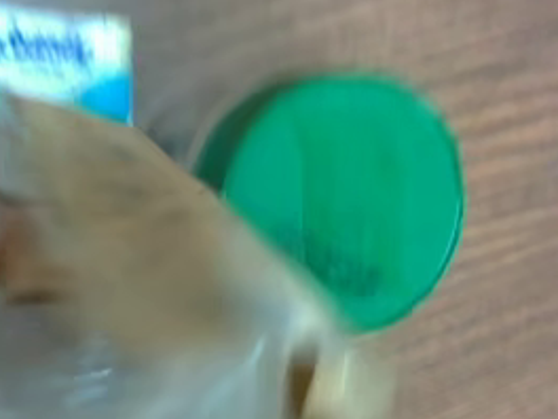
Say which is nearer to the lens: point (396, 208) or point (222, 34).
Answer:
Point (396, 208).
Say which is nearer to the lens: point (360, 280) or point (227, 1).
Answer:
Point (360, 280).
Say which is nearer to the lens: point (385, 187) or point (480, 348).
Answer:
Point (385, 187).
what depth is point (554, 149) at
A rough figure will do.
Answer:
Roughly 303 mm.
